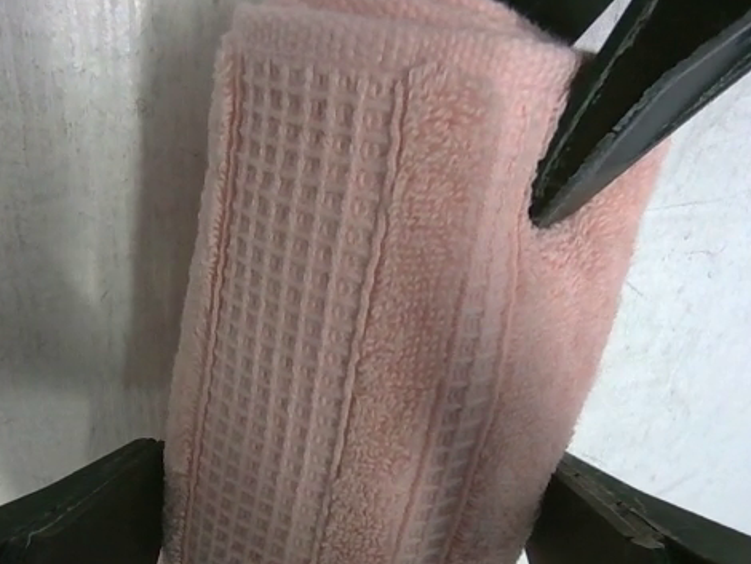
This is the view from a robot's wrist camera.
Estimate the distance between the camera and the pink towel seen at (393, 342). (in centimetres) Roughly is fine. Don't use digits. ten centimetres
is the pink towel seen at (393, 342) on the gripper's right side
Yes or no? yes
